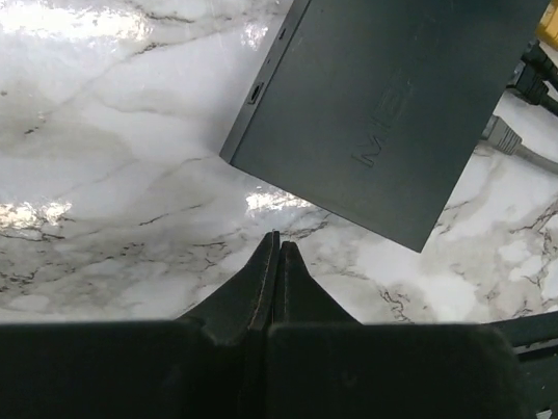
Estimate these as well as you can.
Question: Which sits in front relative to the camera, the spot at (486, 388) or the grey plug at (500, 136)?
[A] the spot at (486, 388)
[B] the grey plug at (500, 136)
Answer: [A]

Question: Find the real distance, not the image one, between the grey plug at (500, 136) and the spot at (18, 33).
[A] 208 mm
[B] 113 mm
[C] 711 mm
[D] 385 mm
Answer: [A]

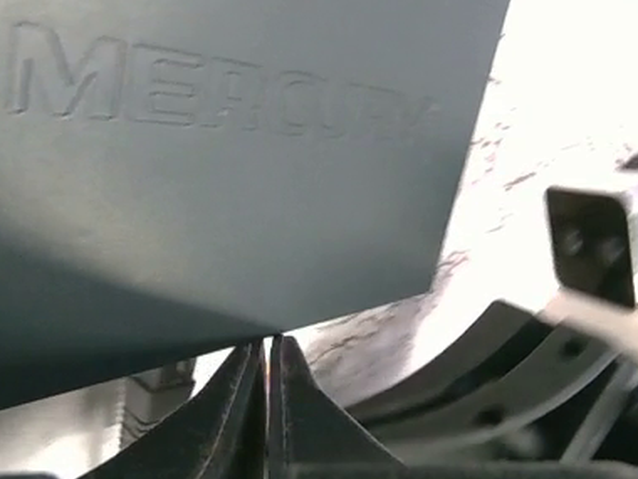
Question: Find the real distance, not the image one, between the switch at (123, 105) and the spot at (126, 473).
[A] 86 mm
[B] 54 mm
Answer: [B]

